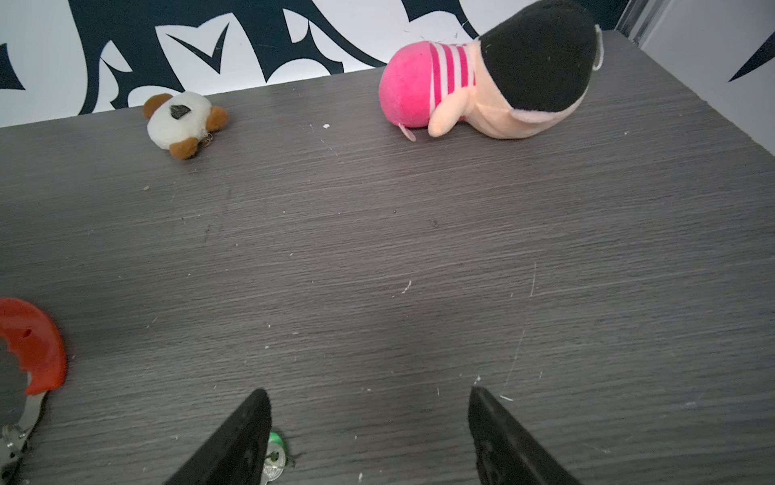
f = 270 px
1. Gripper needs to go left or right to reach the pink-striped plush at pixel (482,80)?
In the photo, the pink-striped plush at pixel (482,80) is found to the right of the gripper.
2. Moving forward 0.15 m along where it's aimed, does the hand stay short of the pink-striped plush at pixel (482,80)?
yep
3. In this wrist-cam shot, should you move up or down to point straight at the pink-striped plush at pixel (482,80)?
In the wrist camera frame, the gripper points at the pink-striped plush at pixel (482,80) by going up.
